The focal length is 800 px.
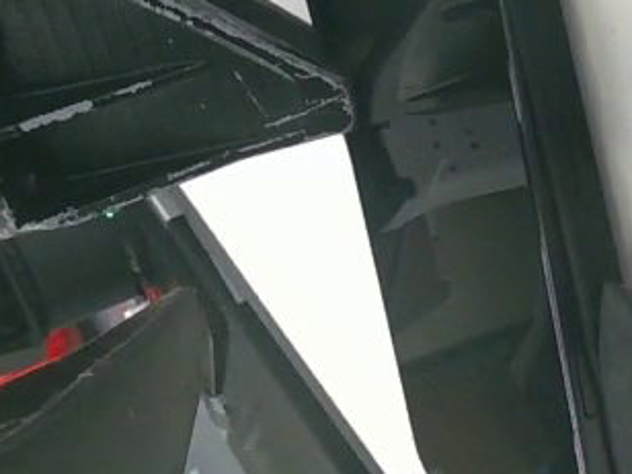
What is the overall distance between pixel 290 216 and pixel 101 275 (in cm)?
19.0

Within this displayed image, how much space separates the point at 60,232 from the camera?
0.430m

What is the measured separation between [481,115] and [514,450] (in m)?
0.077

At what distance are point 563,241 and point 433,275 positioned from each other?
0.046 meters

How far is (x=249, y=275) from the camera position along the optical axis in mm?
347

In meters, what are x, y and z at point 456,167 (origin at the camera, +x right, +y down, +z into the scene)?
(0.029, -0.014, 0.164)

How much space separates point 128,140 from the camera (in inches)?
7.34

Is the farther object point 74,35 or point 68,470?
point 74,35

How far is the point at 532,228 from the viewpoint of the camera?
0.485ft

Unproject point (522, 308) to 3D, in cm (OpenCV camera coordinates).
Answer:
(4.2, 1.5, 15.9)

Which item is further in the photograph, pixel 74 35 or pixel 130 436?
pixel 74 35

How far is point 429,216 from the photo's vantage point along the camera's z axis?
0.589 feet

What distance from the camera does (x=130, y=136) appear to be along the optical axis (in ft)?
0.609

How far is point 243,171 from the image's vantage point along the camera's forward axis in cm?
30.8

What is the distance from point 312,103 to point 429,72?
33 mm

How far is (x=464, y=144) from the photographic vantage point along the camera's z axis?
0.159 meters

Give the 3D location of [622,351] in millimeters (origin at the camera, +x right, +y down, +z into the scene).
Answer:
(50, 19, 126)

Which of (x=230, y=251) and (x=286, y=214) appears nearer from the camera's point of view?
(x=286, y=214)

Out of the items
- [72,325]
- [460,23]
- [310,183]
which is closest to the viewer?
[460,23]

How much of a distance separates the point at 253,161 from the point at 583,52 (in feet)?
0.568

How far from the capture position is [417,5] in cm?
15.7

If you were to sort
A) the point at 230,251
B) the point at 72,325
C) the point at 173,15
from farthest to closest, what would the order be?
the point at 72,325, the point at 230,251, the point at 173,15

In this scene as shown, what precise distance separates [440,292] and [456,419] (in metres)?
0.035
